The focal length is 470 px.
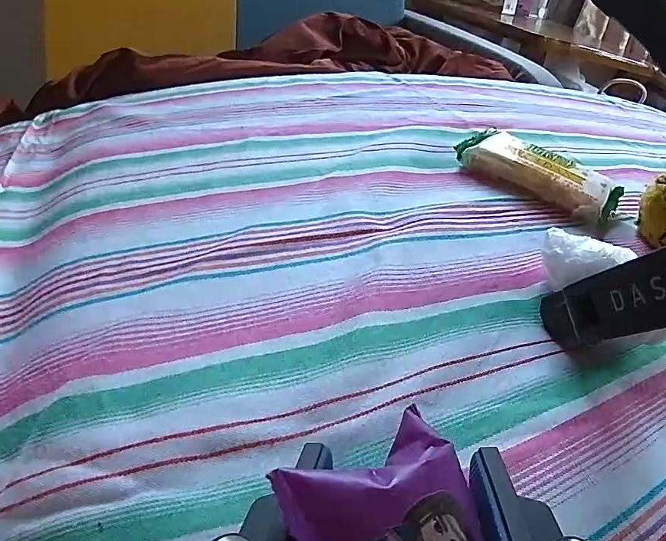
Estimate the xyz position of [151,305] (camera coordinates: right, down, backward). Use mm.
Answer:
(-71, 12, -173)

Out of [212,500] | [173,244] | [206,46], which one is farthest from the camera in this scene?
[206,46]

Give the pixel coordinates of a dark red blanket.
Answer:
[264,57]

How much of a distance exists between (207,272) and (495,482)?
0.141 m

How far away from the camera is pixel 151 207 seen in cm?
23.1

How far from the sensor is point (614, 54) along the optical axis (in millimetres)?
1022

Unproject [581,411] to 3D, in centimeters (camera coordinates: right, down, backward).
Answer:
(8.8, 4.9, -14.5)

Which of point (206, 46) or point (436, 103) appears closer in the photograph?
point (436, 103)

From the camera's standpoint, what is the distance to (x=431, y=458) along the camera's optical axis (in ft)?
0.302

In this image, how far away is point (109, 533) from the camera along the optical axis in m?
0.102

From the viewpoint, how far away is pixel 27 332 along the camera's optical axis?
162mm

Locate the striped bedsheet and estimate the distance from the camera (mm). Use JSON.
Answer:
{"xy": [186, 290], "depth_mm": 181}

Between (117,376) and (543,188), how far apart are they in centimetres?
25.5

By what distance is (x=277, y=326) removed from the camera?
17.0 centimetres

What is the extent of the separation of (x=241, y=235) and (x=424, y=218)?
9.2 cm

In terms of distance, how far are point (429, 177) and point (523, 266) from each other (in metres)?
0.092

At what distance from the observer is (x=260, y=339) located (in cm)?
16.4

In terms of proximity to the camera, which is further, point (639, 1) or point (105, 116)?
point (105, 116)

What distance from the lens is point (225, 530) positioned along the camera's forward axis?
0.107 metres
